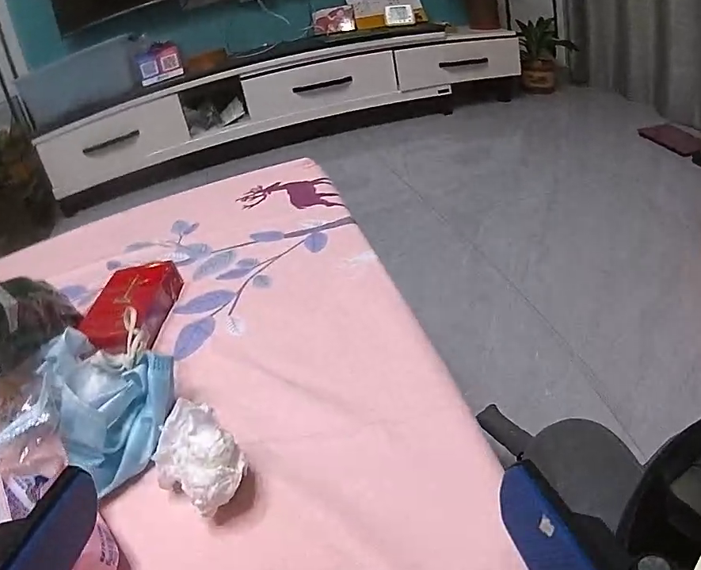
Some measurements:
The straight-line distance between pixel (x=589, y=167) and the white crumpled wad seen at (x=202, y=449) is 1.548 meters.
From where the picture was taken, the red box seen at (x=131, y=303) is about 0.321 meters away.
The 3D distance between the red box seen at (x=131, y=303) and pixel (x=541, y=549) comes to 0.310 meters.
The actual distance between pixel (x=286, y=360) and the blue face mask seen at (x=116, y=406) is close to 0.103 meters.
